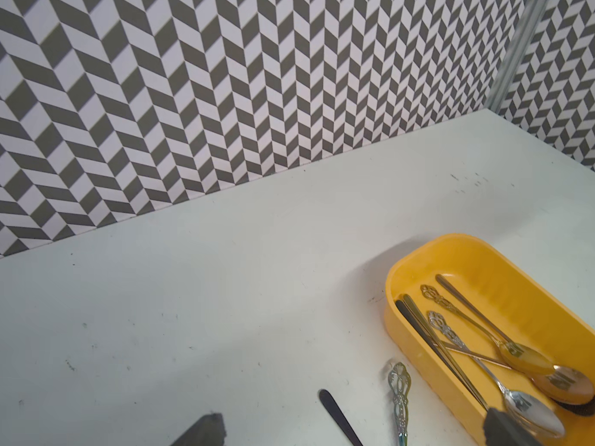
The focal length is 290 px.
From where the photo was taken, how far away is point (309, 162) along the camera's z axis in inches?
23.33

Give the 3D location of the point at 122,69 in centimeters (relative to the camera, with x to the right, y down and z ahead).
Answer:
(-19.3, -15.9, 38.5)

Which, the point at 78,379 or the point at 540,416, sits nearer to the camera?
the point at 540,416

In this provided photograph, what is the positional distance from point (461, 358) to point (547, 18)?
790 mm

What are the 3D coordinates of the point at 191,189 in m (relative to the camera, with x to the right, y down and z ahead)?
(-0.165, -0.046, 0.509)

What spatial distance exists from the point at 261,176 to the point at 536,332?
0.474 meters

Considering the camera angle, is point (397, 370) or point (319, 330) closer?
point (397, 370)

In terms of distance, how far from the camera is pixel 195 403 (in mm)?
291

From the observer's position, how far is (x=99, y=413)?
0.960ft

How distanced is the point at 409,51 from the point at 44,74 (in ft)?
1.740

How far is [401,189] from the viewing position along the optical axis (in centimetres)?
51.8

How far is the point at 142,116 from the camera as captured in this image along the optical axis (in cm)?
41.8

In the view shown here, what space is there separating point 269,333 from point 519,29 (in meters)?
0.847

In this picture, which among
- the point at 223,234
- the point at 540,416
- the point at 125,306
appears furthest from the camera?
the point at 223,234

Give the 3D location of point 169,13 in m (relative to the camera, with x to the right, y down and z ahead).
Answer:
(-0.137, -0.215, 0.376)

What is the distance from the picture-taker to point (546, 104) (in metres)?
0.671

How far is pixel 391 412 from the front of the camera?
0.269 metres

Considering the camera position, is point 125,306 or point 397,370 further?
point 125,306

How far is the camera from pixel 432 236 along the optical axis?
17.20 inches

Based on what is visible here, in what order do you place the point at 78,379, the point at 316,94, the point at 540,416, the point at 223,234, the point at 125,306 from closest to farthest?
the point at 540,416 → the point at 78,379 → the point at 125,306 → the point at 223,234 → the point at 316,94

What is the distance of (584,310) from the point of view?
335 millimetres

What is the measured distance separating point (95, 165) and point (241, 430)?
35.8 cm

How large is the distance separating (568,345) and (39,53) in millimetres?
622
